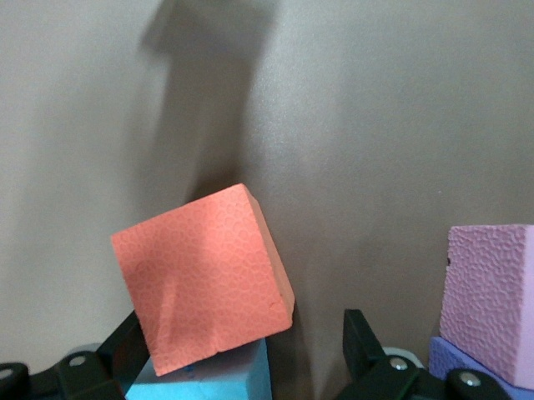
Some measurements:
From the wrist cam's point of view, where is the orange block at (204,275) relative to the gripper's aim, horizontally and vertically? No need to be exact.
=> 1 centimetre to the left, 4 centimetres up
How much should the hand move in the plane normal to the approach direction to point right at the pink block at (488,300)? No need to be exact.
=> 10 centimetres to the right, 2 centimetres up
